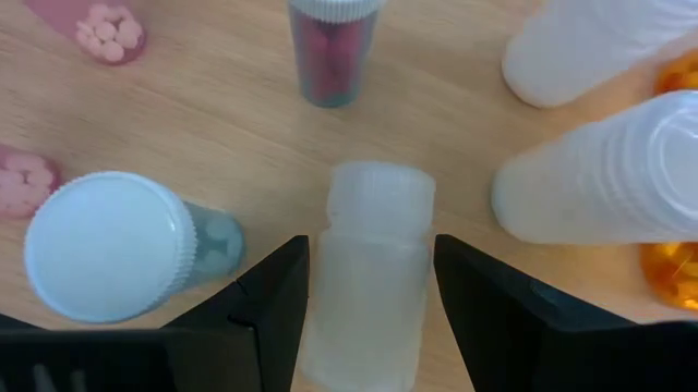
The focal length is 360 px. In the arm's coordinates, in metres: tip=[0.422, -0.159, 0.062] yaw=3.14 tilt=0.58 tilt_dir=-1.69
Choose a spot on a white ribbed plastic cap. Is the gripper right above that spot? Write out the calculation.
White ribbed plastic cap: pixel (104, 245)
Where the gripper would land: (380, 254)
Error right in the image ≈ -0.056 m
Error up in the image ≈ -0.001 m
Image right, in the arm's axes = (cos(yaw), sin(yaw)) = (cos(3.14), sin(3.14)) = (-1.000, 0.002)
Image up, in the arm's axes = (-sin(yaw), cos(yaw)) = (-0.002, -1.000)
Move = error right * image right + error up * image up = -0.056 * (-1.000, 0.002) + (-0.001) * (-0.002, -1.000) = (0.056, 0.001) m
Goal = tip + move = (0.422, -0.159) + (0.056, 0.001) = (0.478, -0.158) m
Length of the move = sqrt(0.056^2 + 0.001^2) = 0.056 m
Lined up (within 0.02 m)? 0.056 >= 0.02, so no
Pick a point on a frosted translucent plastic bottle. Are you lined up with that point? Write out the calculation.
Frosted translucent plastic bottle: pixel (365, 273)
Where the gripper would land: (380, 254)
Error right in the image ≈ -0.005 m
Error up in the image ≈ -0.006 m
Image right, in the arm's axes = (cos(yaw), sin(yaw)) = (cos(3.14), sin(3.14)) = (-1.000, 0.002)
Image up, in the arm's axes = (-sin(yaw), cos(yaw)) = (-0.002, -1.000)
Move = error right * image right + error up * image up = -0.005 * (-1.000, 0.002) + (-0.006) * (-0.002, -1.000) = (0.005, 0.006) m
Goal = tip + move = (0.422, -0.159) + (0.005, 0.006) = (0.427, -0.153) m
Length of the move = sqrt(0.005^2 + 0.006^2) = 0.008 m
Lined up (within 0.02 m)? 0.008 < 0.02, so yes
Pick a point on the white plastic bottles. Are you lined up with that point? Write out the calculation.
White plastic bottles: pixel (600, 190)
Where the gripper would land: (380, 254)
Error right in the image ≈ 0.044 m
Error up in the image ≈ 0.012 m
Image right, in the arm's axes = (cos(yaw), sin(yaw)) = (cos(3.14), sin(3.14)) = (-1.000, 0.002)
Image up, in the arm's axes = (-sin(yaw), cos(yaw)) = (-0.002, -1.000)
Move = error right * image right + error up * image up = 0.044 * (-1.000, 0.002) + 0.012 * (-0.002, -1.000) = (-0.044, -0.012) m
Goal = tip + move = (0.422, -0.159) + (-0.044, -0.012) = (0.378, -0.171) m
Length of the move = sqrt((-0.044)^2 + (-0.012)^2) = 0.046 m
Lined up (within 0.02 m)? 0.046 >= 0.02, so no
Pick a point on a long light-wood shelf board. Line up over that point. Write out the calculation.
Long light-wood shelf board: pixel (219, 121)
Where the gripper would land: (380, 254)
Error right in the image ≈ -0.055 m
Error up in the image ≈ 0.048 m
Image right, in the arm's axes = (cos(yaw), sin(yaw)) = (cos(3.14), sin(3.14)) = (-1.000, 0.002)
Image up, in the arm's axes = (-sin(yaw), cos(yaw)) = (-0.002, -1.000)
Move = error right * image right + error up * image up = -0.055 * (-1.000, 0.002) + 0.048 * (-0.002, -1.000) = (0.055, -0.048) m
Goal = tip + move = (0.422, -0.159) + (0.055, -0.048) = (0.477, -0.207) m
Length of the move = sqrt(0.055^2 + (-0.048)^2) = 0.073 m
Already lined up (within 0.02 m)? 0.073 >= 0.02, so no
